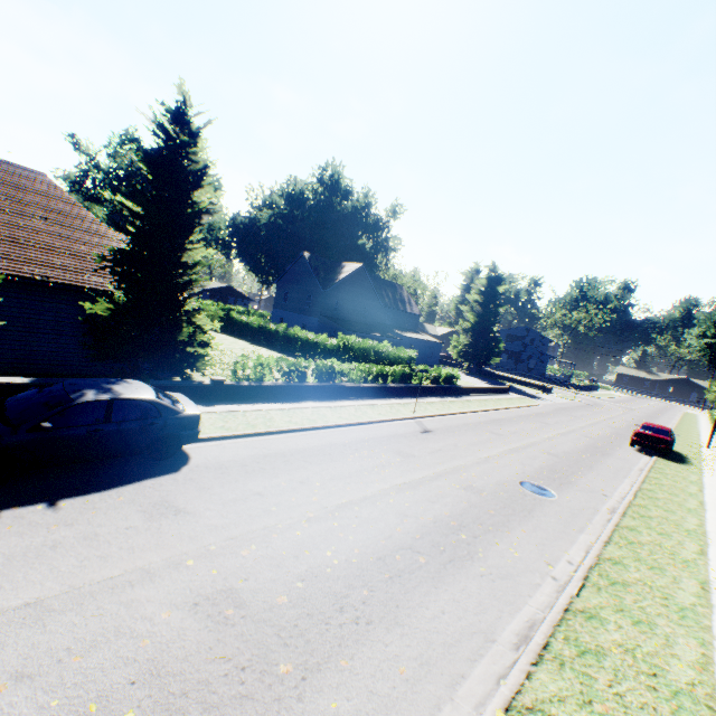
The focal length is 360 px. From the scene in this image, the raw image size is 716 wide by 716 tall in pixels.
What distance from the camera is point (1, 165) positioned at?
1473 cm

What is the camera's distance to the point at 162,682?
3.95m

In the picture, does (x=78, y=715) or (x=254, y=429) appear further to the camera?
(x=254, y=429)

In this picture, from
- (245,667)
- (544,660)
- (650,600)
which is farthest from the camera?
(650,600)

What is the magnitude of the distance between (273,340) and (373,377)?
17458mm

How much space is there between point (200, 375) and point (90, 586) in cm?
1390

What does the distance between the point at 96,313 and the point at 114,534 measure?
1128cm

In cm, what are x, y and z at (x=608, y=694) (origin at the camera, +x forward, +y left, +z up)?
(481, -336, -452)

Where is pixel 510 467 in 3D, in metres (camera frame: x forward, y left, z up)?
(13.68, -5.84, -4.17)

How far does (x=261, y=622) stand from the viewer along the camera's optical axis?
4.93 meters

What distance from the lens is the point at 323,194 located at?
194 ft

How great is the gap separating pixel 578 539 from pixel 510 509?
167cm

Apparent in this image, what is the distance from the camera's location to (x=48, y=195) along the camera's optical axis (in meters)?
15.3

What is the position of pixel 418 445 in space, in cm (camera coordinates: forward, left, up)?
(1398, -238, -343)

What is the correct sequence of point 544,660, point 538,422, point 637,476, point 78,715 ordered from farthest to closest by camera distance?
point 538,422 → point 637,476 → point 544,660 → point 78,715

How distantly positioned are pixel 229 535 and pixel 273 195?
65742mm

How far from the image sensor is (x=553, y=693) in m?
4.66

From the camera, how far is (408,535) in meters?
7.75

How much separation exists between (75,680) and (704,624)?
9951mm

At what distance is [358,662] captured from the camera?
465 cm

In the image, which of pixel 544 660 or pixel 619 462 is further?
pixel 619 462

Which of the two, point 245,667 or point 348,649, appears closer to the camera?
point 245,667

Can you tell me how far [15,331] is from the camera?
12.6m
